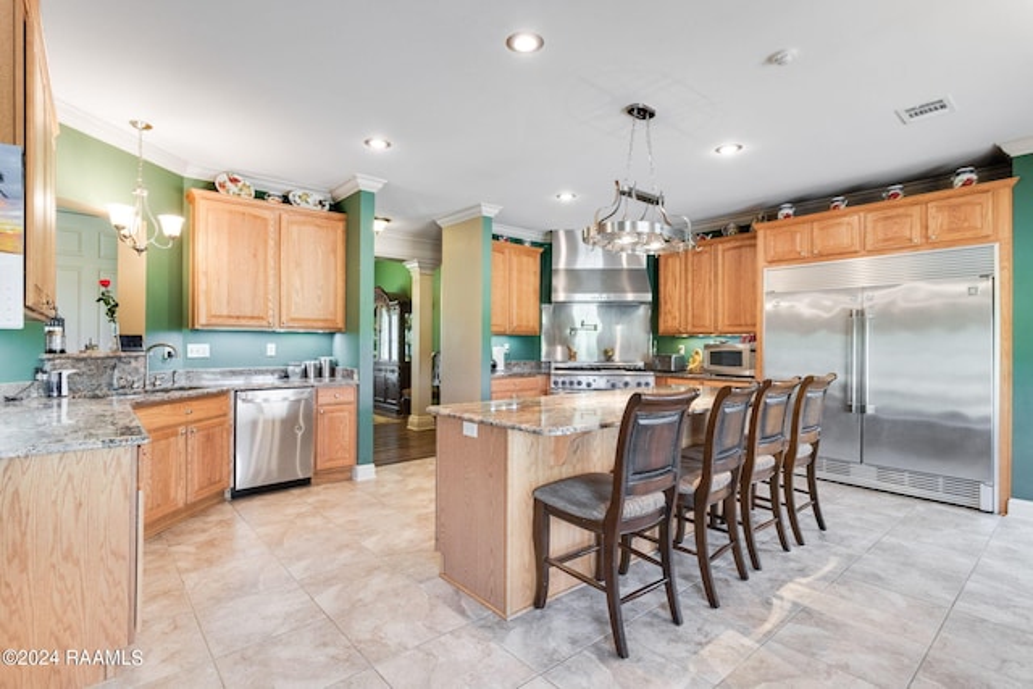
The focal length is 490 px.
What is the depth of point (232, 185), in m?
4.148
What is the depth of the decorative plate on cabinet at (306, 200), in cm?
458.6
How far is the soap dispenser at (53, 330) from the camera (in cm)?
311.1
